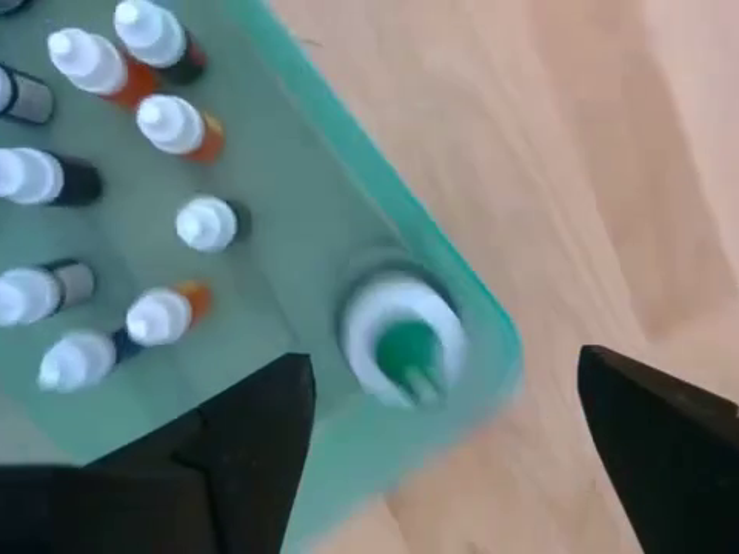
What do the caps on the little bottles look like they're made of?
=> They look like they are made of white plastic.
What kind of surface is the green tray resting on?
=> It is resting on a light wood-grained surface.
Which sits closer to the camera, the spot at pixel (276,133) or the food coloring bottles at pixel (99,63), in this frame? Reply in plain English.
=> Between the spot at pixel (276,133) and the food coloring bottles at pixel (99,63), the lens is nearest to the food coloring bottles at pixel (99,63).
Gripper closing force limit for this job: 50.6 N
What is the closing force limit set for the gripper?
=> 50.6 N
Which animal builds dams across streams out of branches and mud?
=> The beaver
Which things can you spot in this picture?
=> Small white-capped bottles, a larger bottle with a white and green top, a green tray, black gripper fingers
